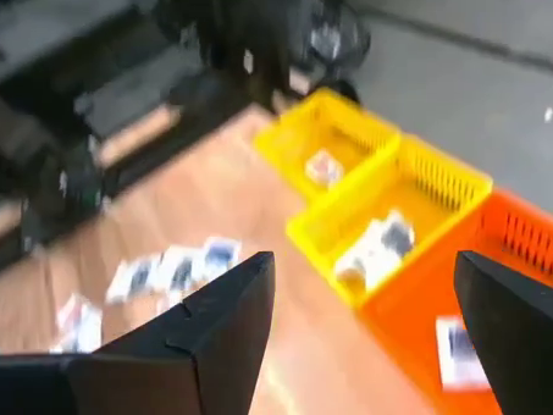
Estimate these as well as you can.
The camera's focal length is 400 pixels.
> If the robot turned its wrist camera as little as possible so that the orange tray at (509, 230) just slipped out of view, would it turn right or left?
left
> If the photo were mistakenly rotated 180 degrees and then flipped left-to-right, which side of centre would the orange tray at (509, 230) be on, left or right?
right
